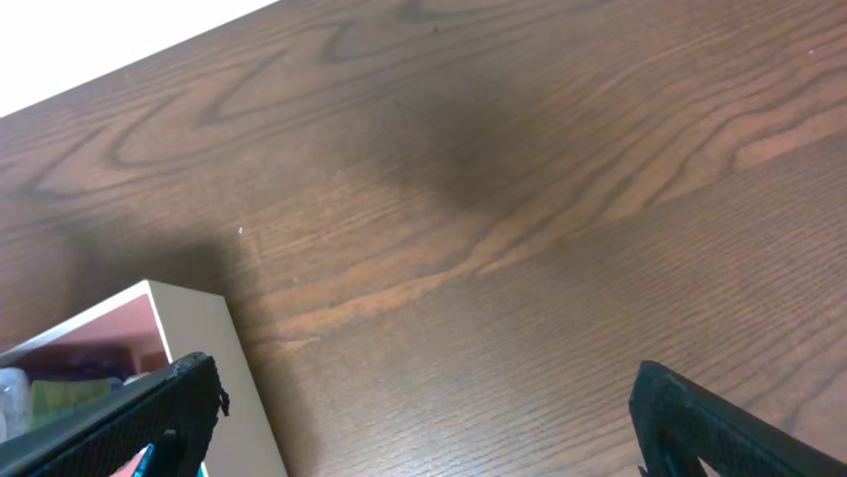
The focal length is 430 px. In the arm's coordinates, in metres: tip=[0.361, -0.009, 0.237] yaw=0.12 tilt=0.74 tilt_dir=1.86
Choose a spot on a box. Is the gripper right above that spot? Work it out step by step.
Box: pixel (163, 319)
Going straight down, the gripper lands at: (469, 377)
Error right in the picture: about -0.193 m
Error up in the picture: about 0.034 m
Picture right, in the arm's axes = (cos(yaw), sin(yaw)) = (cos(0.12), sin(0.12)) = (0.993, 0.120)
Picture up, in the arm's axes = (-sin(yaw), cos(yaw)) = (-0.120, 0.993)
Move = error right * picture right + error up * picture up = -0.193 * (0.993, 0.120) + 0.034 * (-0.120, 0.993) = (-0.196, 0.011) m
Goal = tip + move = (0.361, -0.009) + (-0.196, 0.011) = (0.165, 0.002) m
Distance to move = sqrt((-0.196)^2 + 0.011^2) = 0.196 m
Lined up (within 0.02 m)? 0.196 >= 0.02, so no
